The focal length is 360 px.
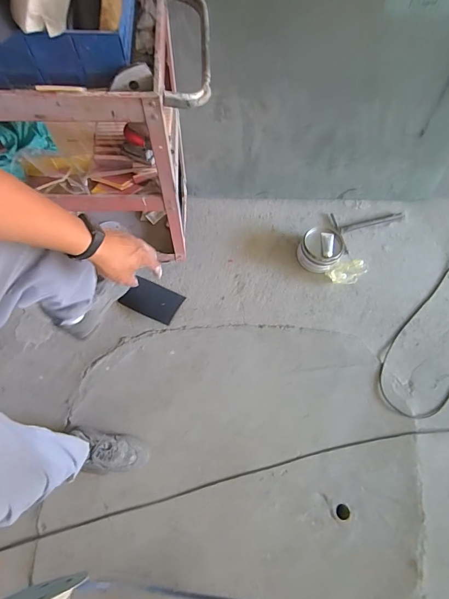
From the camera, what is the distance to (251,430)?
118.1 centimetres

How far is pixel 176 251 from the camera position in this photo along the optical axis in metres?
1.201

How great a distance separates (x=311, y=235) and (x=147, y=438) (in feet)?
3.014

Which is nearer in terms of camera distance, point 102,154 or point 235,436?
point 102,154

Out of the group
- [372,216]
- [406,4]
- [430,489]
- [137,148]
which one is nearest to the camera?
[137,148]

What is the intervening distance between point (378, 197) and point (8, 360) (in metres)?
1.525

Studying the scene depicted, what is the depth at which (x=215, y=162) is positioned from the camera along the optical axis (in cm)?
134.7

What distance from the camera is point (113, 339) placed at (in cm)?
126.3

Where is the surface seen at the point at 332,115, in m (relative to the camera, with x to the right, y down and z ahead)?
(0.375, -0.639, 1.247)

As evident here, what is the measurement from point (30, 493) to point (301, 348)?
0.902 m

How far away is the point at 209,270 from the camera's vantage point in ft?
4.498

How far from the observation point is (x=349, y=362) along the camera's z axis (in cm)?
125.8

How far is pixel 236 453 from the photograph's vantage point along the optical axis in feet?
3.795

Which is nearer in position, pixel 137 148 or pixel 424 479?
pixel 137 148

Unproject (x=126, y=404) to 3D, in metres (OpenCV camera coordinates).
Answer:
(-0.328, 0.352, 1.202)

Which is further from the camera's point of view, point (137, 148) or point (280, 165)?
point (280, 165)

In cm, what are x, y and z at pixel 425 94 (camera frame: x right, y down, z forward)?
(66.2, -67.7, 118.7)

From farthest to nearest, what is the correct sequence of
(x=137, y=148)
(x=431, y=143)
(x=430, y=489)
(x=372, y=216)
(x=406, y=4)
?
(x=372, y=216), (x=431, y=143), (x=430, y=489), (x=406, y=4), (x=137, y=148)

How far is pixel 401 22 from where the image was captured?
1.059m

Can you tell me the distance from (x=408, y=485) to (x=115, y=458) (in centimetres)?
91.3

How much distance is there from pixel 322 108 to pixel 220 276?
0.679 m

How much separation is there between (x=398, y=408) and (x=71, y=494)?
1.083 meters

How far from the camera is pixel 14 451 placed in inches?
23.82
